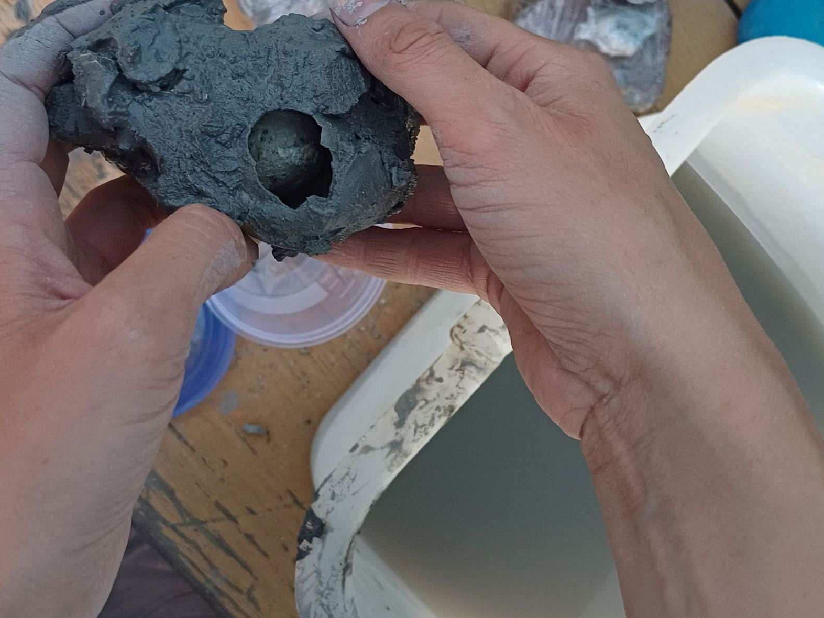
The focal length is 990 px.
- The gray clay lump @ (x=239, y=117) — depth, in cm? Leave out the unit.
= 30.4
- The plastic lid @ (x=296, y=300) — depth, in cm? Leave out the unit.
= 47.7
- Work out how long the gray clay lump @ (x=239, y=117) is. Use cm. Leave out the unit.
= 11.3
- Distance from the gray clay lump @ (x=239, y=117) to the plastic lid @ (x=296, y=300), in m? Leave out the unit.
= 0.188
